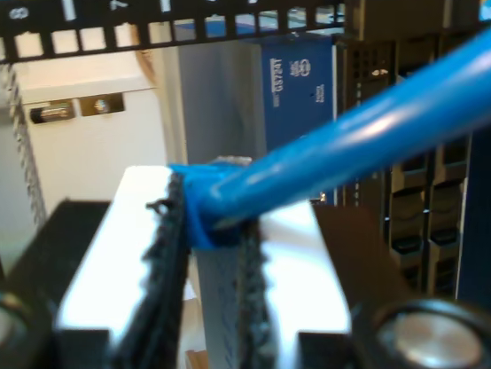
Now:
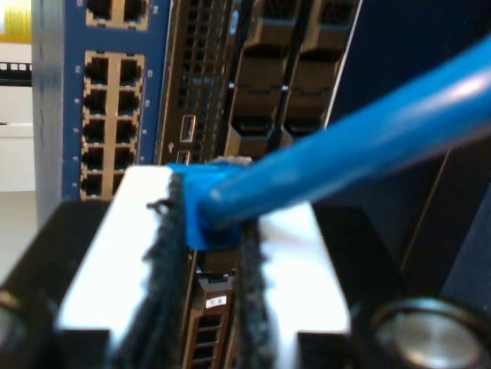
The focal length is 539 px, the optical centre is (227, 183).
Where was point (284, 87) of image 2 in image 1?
hidden
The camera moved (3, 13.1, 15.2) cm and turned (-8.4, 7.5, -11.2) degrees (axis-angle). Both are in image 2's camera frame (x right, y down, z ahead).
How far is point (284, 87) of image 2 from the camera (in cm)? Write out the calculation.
Match in image 1: hidden, so can't triangulate
Depth ≈ 27.1 cm
